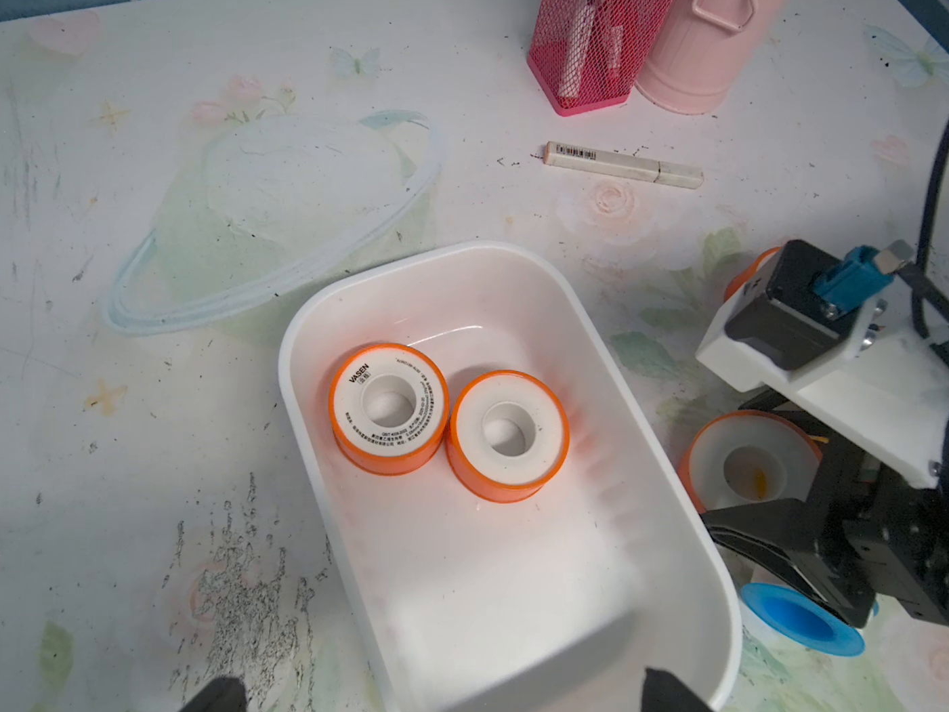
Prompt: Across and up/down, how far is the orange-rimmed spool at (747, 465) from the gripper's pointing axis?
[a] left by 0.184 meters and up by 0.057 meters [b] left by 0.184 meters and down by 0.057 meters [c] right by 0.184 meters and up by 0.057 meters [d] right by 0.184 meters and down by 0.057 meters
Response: d

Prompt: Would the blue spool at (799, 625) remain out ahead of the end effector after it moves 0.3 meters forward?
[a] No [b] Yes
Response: a

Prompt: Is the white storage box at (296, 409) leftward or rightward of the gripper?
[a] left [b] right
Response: a

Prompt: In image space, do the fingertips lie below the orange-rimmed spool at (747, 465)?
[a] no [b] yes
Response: b

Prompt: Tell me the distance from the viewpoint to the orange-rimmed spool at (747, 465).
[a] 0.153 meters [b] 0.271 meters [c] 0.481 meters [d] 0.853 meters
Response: b

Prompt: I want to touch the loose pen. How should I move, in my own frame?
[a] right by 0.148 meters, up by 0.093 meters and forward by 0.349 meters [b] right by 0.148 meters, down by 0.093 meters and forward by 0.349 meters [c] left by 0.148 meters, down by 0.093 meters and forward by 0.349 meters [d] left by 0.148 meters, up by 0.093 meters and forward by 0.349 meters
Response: a

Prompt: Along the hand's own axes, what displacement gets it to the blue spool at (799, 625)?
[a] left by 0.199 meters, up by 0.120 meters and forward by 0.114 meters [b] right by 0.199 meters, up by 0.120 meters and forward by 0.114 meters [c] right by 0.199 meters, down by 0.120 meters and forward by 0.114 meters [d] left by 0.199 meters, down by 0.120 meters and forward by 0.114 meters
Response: c

